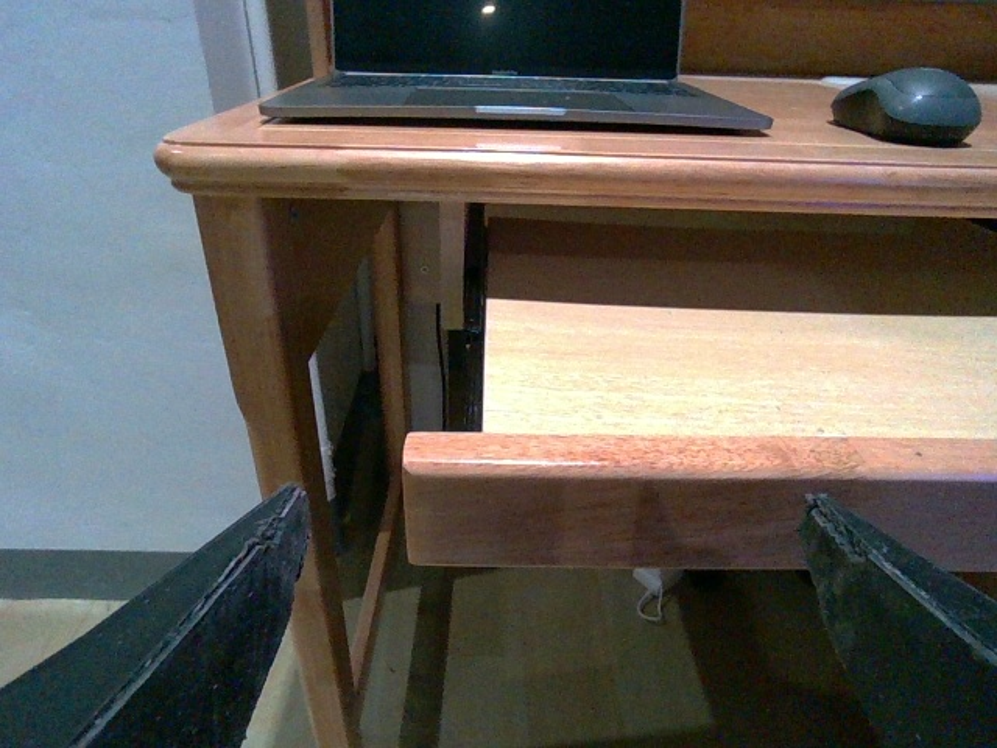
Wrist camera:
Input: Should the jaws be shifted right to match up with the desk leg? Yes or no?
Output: No.
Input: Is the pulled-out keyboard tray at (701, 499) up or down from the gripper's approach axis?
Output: Down.
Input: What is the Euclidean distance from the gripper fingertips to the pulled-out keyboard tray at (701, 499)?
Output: 12.0 cm.
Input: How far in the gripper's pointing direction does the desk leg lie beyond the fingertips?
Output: 25.9 cm.
